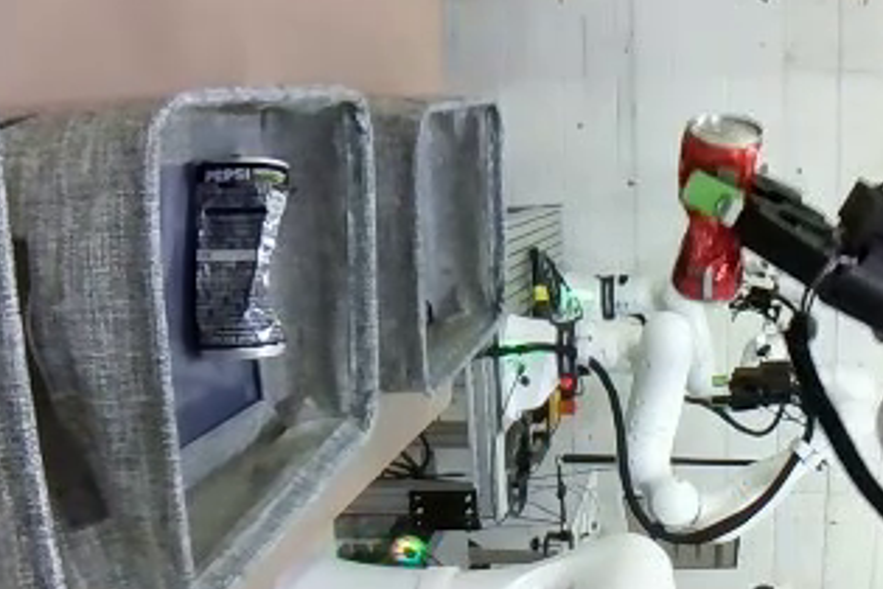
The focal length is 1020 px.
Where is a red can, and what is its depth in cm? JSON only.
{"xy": [719, 141], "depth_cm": 62.0}
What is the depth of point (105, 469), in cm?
38.5
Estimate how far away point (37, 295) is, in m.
0.359
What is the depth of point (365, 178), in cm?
61.1
